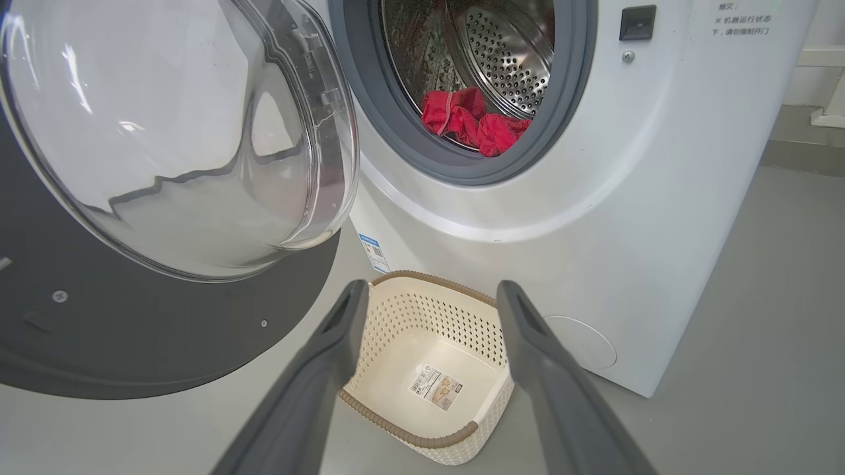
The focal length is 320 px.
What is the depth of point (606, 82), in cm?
25.9
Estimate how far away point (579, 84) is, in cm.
27.3
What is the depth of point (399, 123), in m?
0.473
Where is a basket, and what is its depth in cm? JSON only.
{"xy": [430, 386], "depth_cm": 51.4}
